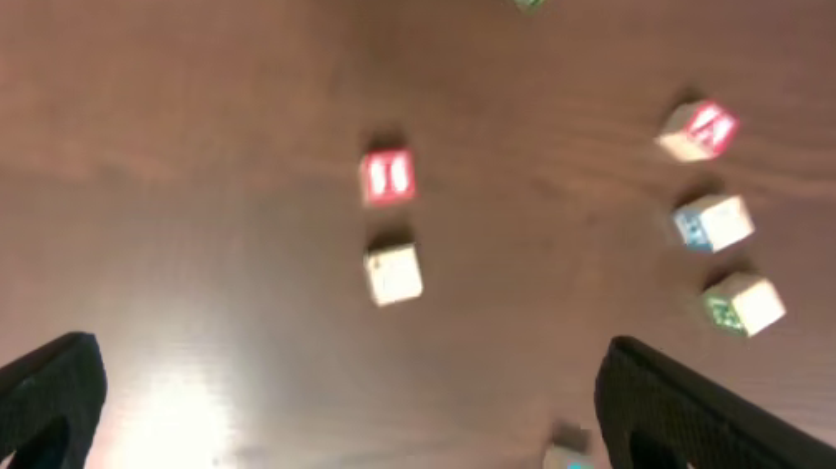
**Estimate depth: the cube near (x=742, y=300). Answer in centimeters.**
37.1cm

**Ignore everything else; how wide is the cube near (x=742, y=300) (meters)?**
0.045m

